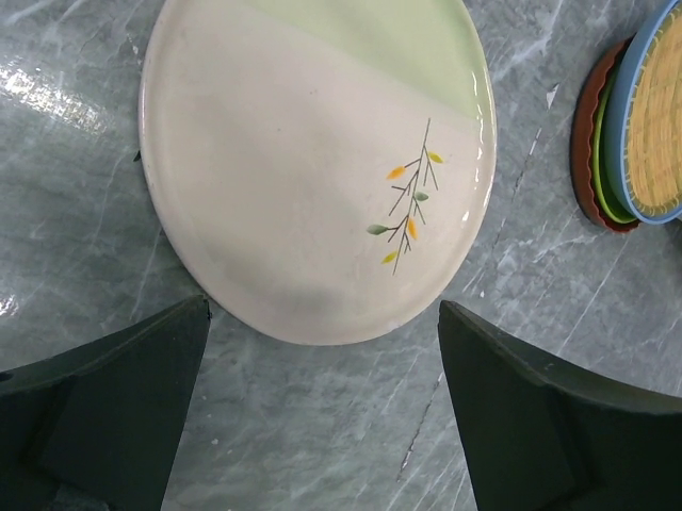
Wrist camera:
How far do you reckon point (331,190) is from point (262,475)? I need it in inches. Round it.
6
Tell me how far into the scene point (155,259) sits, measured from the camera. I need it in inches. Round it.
7
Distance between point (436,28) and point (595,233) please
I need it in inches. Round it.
11
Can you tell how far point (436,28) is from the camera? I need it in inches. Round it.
10
